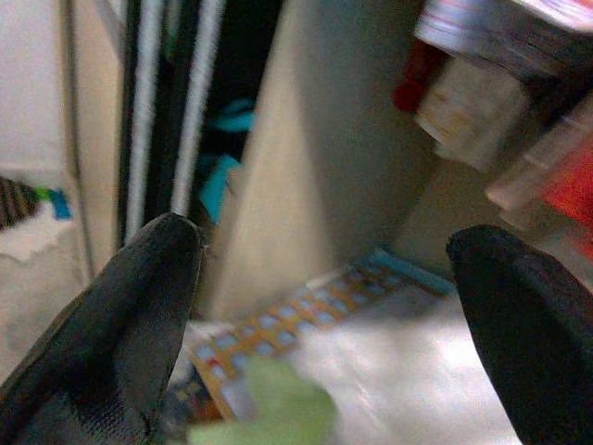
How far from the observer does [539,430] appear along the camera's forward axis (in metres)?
0.067

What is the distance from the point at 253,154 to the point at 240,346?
0.910 ft

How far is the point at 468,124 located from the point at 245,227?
0.311m

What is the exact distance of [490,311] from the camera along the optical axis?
0.080m

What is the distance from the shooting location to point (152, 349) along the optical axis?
0.071 metres

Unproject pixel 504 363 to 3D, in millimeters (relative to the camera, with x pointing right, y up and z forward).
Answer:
(42, -29, 75)

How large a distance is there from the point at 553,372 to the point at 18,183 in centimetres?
129.5

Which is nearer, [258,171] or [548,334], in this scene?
[548,334]

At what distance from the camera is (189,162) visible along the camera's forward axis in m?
0.405

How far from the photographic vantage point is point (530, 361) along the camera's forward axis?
0.068m

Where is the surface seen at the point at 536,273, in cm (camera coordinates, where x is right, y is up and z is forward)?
(4.4, -1.0, 6.9)

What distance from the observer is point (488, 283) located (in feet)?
0.263

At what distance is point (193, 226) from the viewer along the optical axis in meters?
0.092

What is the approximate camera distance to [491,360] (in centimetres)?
8.0

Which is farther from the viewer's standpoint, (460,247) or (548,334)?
(460,247)

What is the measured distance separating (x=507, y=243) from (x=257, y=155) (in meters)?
0.414

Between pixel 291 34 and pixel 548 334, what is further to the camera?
pixel 291 34

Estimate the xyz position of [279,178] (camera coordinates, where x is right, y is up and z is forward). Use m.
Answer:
(-0.024, 0.054, 0.515)

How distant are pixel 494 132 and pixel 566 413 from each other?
0.437m

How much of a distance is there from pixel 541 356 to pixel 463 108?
399mm

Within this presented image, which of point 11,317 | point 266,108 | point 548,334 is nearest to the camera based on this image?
point 548,334

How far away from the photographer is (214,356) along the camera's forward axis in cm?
53.2

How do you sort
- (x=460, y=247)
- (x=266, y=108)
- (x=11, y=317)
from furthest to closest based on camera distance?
(x=11, y=317) → (x=266, y=108) → (x=460, y=247)
